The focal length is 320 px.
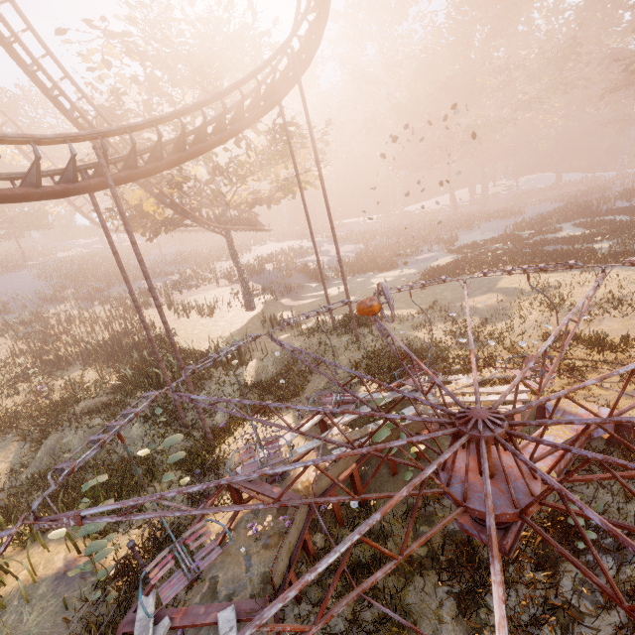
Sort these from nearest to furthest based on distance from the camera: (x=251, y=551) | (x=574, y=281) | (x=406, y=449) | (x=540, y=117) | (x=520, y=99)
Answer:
(x=251, y=551)
(x=406, y=449)
(x=574, y=281)
(x=520, y=99)
(x=540, y=117)

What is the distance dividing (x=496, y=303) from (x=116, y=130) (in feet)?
56.1

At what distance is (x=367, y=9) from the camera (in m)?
50.8

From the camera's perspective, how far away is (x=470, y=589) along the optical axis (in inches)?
190

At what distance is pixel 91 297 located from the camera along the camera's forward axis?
3120cm

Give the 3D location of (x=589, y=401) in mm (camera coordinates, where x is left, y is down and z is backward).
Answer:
(-7097, 2185, -8273)

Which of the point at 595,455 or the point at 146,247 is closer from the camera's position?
the point at 595,455

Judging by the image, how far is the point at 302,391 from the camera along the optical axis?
530 inches

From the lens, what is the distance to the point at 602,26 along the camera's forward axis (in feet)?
184

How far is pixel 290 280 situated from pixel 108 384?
1840 centimetres

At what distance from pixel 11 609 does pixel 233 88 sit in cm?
1499

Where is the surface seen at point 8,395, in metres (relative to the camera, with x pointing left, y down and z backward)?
(16.87, 4.25, -17.33)

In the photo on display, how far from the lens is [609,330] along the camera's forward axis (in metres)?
11.5

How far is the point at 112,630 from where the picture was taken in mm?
6234

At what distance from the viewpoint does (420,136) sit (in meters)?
48.3

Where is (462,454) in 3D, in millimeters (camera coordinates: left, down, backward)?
(-1987, 1878, -4340)

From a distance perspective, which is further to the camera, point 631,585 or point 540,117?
point 540,117

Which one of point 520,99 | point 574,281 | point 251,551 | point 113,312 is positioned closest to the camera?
point 251,551

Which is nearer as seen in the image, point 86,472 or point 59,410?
point 86,472

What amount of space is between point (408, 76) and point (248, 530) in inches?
2660

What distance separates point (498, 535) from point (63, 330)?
101 feet

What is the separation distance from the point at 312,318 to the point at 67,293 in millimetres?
27408

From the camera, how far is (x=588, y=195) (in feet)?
151
